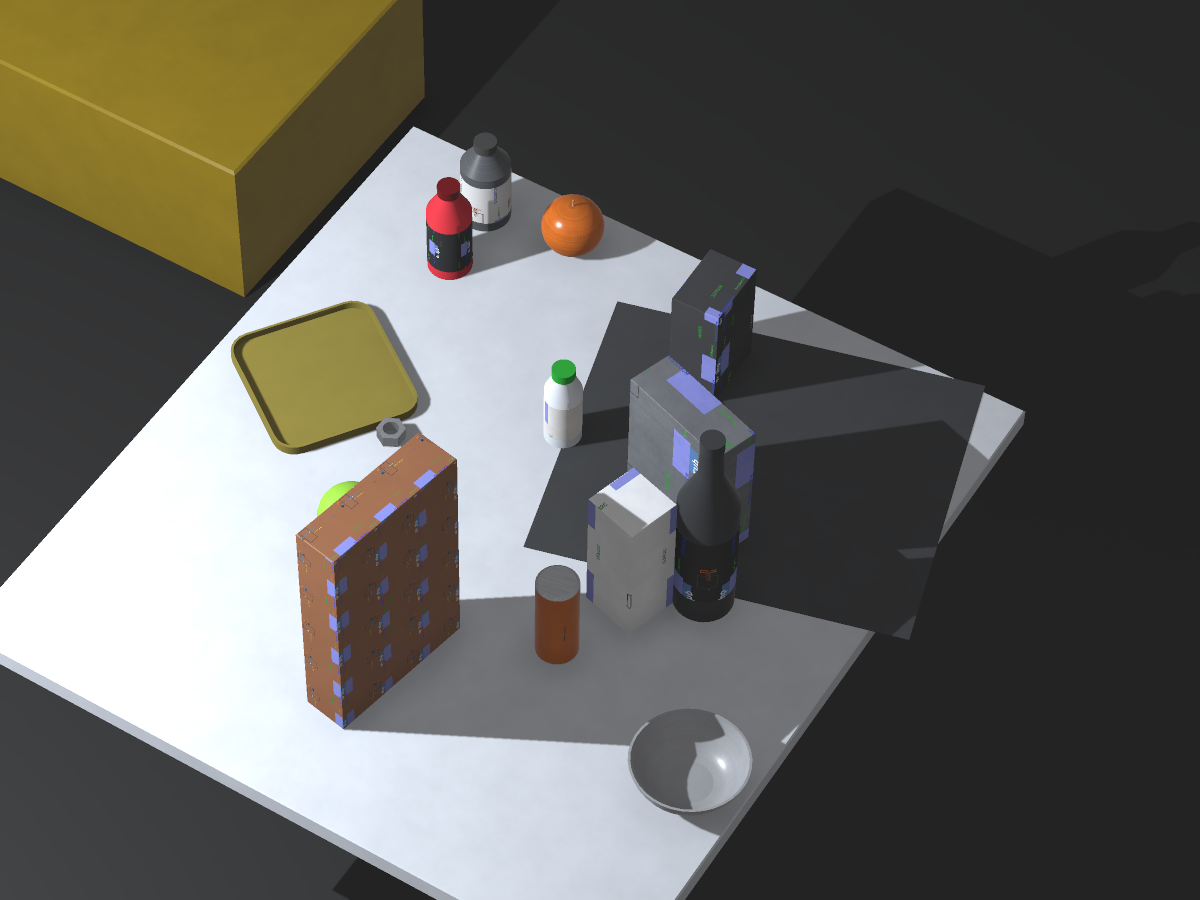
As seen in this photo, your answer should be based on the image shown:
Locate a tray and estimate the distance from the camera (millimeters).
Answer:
(323, 377), 4966 millimeters

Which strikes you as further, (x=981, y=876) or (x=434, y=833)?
(x=981, y=876)

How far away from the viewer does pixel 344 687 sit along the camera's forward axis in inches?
180.03

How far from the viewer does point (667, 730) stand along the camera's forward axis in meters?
4.604

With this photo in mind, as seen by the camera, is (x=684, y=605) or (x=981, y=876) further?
(x=981, y=876)

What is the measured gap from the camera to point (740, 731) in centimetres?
457.9

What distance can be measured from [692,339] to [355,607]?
0.645 meters

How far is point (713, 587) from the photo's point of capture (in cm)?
468.6

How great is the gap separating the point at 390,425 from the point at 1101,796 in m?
1.140

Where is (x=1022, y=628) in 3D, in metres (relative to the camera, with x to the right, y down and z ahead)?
(0.589, 0.249, 5.502)

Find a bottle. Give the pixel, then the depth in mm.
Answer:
(449, 231), 5003 mm

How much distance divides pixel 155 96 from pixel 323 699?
141.9 centimetres

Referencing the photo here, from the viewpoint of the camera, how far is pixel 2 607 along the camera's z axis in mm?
4735

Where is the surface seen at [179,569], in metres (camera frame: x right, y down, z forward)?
(-0.509, 0.145, 4.776)

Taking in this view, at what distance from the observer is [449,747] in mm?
4619

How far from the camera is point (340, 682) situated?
4558 mm

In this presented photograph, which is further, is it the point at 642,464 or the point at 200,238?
the point at 200,238

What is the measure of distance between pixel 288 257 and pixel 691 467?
1.374 m

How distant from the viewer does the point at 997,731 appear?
5.392 m
